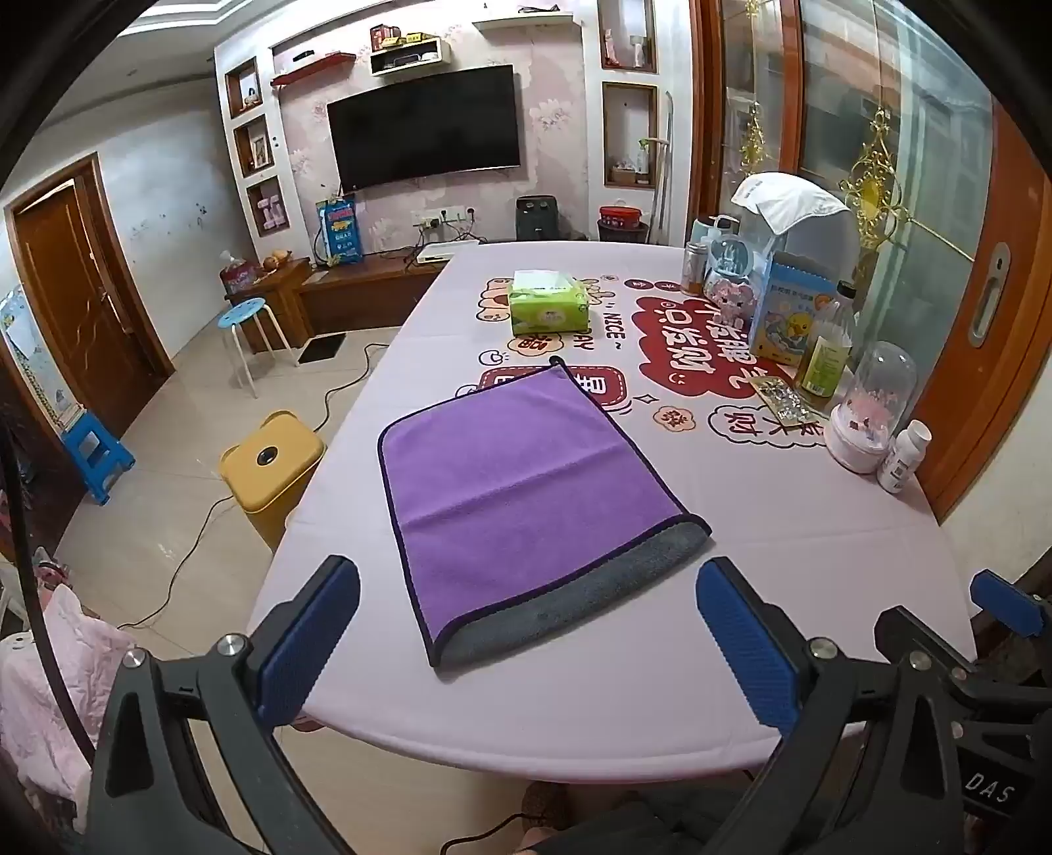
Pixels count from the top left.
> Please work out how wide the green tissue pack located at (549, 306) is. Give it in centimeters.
13.4 cm.
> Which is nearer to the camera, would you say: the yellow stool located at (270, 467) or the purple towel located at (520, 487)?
The purple towel.
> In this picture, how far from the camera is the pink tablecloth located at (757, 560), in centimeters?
36.2 cm.
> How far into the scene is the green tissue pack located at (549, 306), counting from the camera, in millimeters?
645 mm.
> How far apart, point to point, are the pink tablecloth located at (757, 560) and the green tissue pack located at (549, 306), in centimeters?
49.3 cm.
